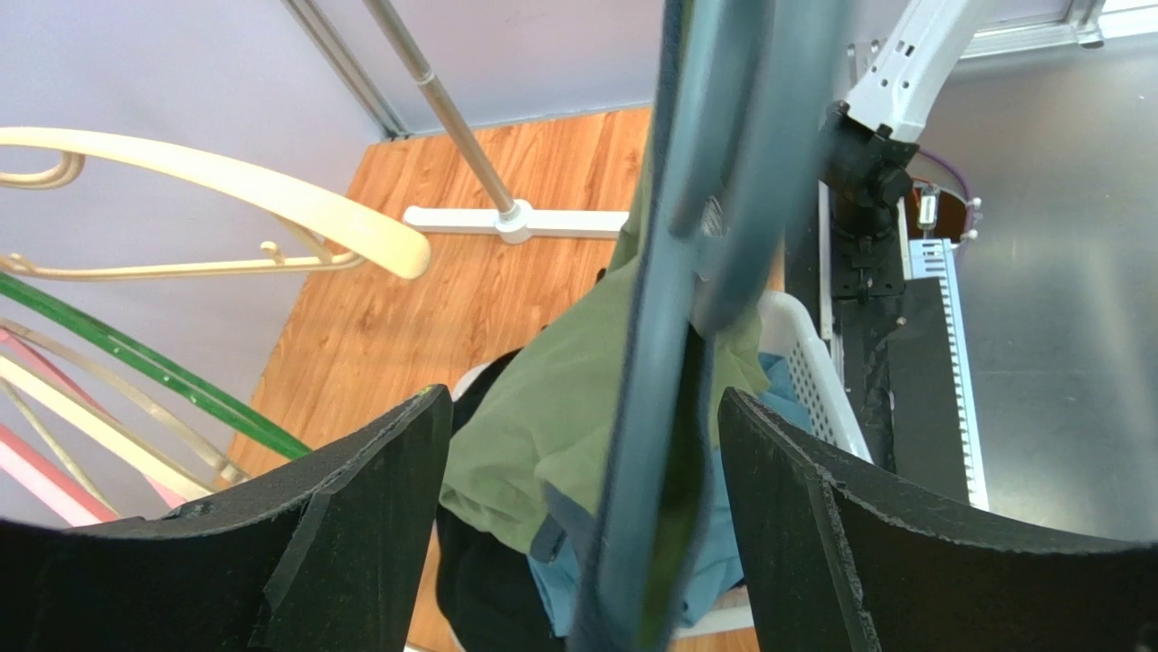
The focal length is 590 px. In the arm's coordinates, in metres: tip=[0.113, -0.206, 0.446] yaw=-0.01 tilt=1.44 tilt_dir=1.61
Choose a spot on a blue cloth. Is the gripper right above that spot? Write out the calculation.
Blue cloth: at (717, 576)
Spot straight below the gripper: (748, 611)
Gap right in the image: about -0.012 m
Gap up in the image: about 0.015 m
Image right, in the arm's axes = (cos(yaw), sin(yaw)) = (cos(-0.01), sin(-0.01)) = (1.000, -0.010)
Image up, in the arm's axes = (-sin(yaw), cos(yaw)) = (0.010, 1.000)
Move = gap right * image right + gap up * image up = -0.012 * (1.000, -0.010) + 0.015 * (0.010, 1.000) = (-0.012, 0.015) m
Goal = tip + move = (0.113, -0.206) + (-0.012, 0.015) = (0.101, -0.191) m
Distance to move = sqrt((-0.012)^2 + 0.015^2) = 0.019 m
Lined up (within 0.02 m)? 0.019 < 0.02, so yes
